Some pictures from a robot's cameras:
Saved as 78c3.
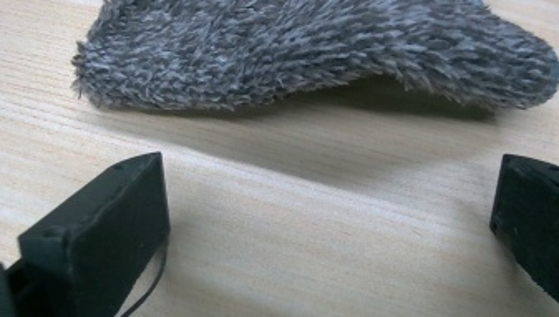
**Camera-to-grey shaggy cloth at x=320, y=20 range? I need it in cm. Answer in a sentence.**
The grey shaggy cloth at x=320, y=20 sits about 8.2 cm away.

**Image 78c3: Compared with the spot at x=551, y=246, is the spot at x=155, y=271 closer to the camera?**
no

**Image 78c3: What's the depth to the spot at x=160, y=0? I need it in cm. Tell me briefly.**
Approximately 10.6 cm.

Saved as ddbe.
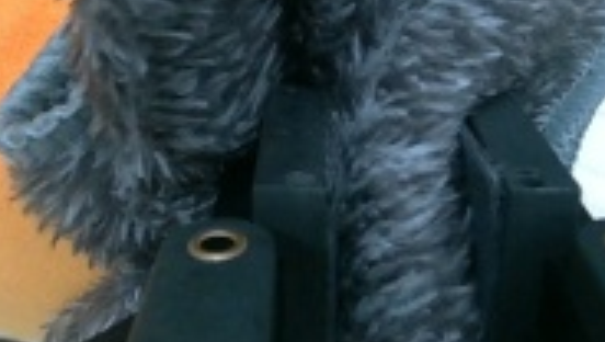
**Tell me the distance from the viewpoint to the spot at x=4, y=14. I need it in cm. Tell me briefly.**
Roughly 11.4 cm.

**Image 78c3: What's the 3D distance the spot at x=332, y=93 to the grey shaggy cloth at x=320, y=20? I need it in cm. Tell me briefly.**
3.8 cm

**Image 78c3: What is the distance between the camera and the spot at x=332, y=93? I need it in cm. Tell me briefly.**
Depth: 11.8 cm.

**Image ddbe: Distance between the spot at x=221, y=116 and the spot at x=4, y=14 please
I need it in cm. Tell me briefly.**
Looks like 5.1 cm.

